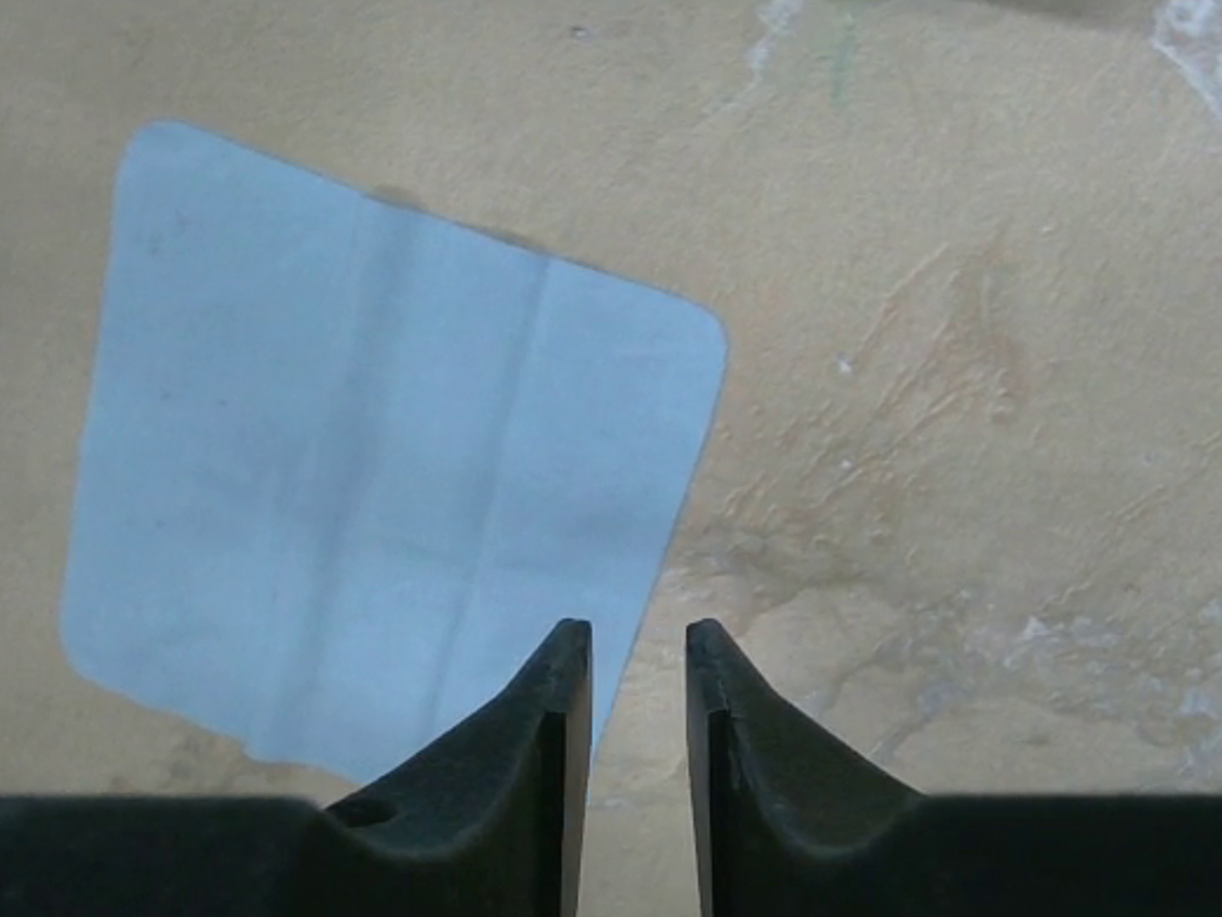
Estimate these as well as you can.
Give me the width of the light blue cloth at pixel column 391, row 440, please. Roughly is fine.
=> Around 13 centimeters
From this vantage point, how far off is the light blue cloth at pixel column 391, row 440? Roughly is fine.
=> Around 20 centimeters
